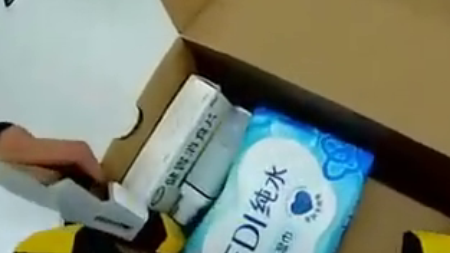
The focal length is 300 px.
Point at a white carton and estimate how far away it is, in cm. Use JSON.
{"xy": [199, 107], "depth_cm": 22.6}
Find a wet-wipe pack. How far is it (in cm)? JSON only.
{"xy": [268, 236], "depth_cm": 18.2}
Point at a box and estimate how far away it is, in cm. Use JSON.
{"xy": [342, 20], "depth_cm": 20.2}
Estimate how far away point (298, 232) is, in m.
0.18
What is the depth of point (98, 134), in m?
0.33
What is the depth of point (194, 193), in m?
0.24
